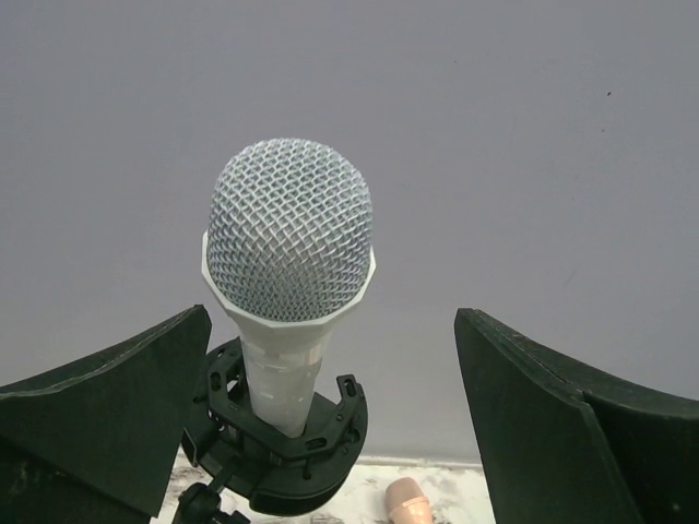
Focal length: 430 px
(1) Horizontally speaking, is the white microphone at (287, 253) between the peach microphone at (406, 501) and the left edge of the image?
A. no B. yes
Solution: B
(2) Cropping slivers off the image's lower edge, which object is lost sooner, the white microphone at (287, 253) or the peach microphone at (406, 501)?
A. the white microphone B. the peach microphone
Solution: B
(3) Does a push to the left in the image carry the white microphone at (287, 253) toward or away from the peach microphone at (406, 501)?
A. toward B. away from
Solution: B
